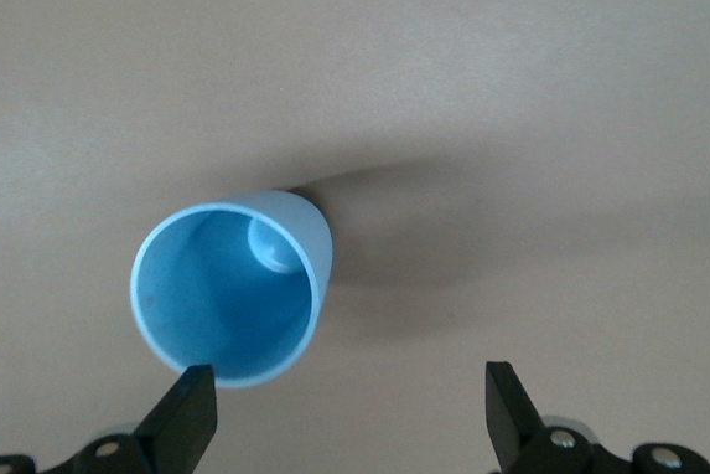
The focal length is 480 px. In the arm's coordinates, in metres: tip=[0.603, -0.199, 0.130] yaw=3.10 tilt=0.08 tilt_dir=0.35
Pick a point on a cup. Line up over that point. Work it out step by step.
Cup: pixel (232, 274)
Where the gripper would land: (378, 261)
Error right in the picture ≈ -0.084 m
Error up in the picture ≈ 0.000 m
Picture right, in the arm's axes = (cos(yaw), sin(yaw)) = (cos(3.10), sin(3.10)) = (-0.999, 0.042)
Picture up, in the arm's axes = (-sin(yaw), cos(yaw)) = (-0.042, -0.999)
Move = error right × picture right + error up × picture up = -0.084 × (-0.999, 0.042) + 0.000 × (-0.042, -0.999) = (0.084, -0.004) m
Target = tip + move = (0.603, -0.199) + (0.084, -0.004) = (0.687, -0.203) m
Distance to move = √(0.084² + (-0.004)²) = 0.084 m
Lined up before moving (within 0.02 m)? 0.084 ≥ 0.02, so no
